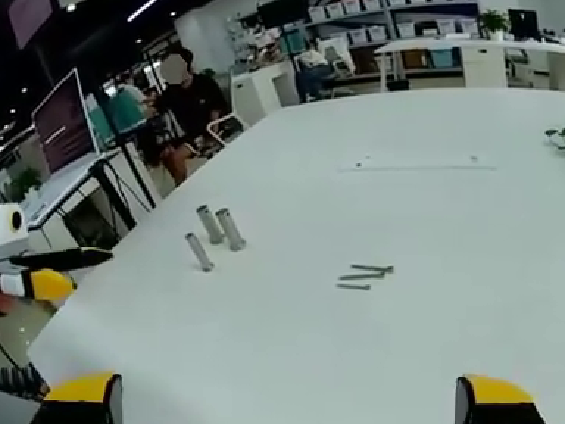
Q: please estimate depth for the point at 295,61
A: ~373.4 centimetres.
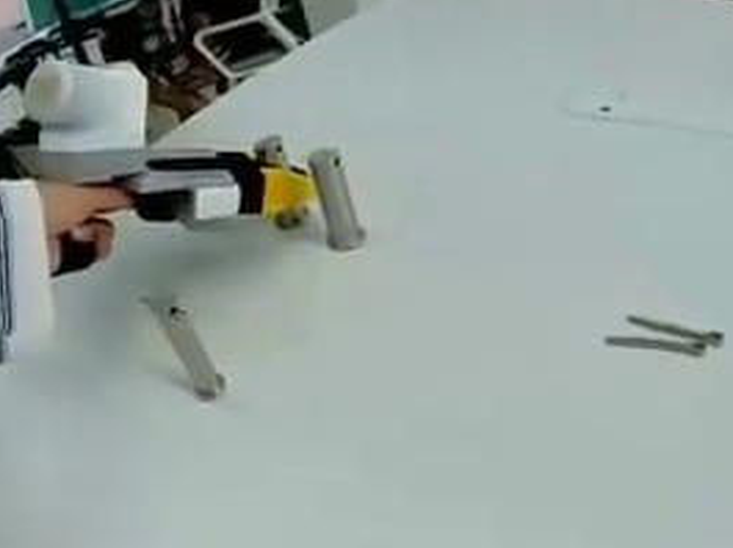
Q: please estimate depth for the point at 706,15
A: ~71.2 centimetres.
